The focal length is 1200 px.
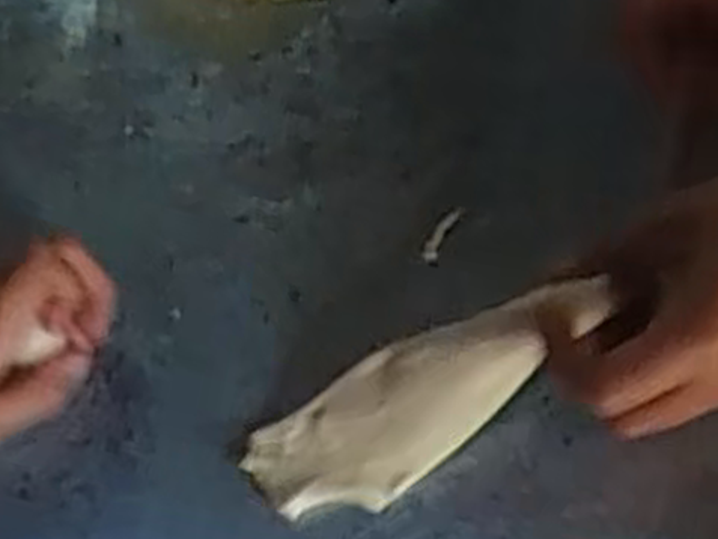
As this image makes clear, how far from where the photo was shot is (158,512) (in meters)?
0.550

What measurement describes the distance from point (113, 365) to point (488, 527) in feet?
0.619

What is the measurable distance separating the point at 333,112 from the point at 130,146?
0.108 meters

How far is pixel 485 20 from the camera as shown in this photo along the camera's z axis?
2.129 ft

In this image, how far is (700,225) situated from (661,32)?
16.0cm

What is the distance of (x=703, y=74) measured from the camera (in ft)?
1.904

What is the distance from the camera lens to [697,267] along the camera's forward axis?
46.7 cm

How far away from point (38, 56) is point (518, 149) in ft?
0.888

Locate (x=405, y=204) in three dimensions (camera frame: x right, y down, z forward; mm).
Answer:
(24, -33, 607)

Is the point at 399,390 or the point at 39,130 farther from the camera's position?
the point at 39,130

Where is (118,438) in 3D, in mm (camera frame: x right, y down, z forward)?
(-110, 77, 563)

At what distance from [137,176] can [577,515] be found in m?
0.278

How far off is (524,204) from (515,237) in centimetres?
1.8

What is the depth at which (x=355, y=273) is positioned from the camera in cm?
59.4

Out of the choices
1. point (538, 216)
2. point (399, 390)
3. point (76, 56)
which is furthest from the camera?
point (76, 56)

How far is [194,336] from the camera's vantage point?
0.586 meters

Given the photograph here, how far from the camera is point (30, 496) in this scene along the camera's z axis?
55.5cm

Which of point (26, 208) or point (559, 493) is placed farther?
point (26, 208)

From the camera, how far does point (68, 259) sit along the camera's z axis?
1.779ft

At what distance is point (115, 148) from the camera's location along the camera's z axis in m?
0.636

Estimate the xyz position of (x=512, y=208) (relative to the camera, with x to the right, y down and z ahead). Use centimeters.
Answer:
(7.6, -3.0, 59.2)

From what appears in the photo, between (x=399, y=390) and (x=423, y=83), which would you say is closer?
(x=399, y=390)

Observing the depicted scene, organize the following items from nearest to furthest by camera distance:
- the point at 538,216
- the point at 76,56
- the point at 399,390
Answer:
1. the point at 399,390
2. the point at 538,216
3. the point at 76,56
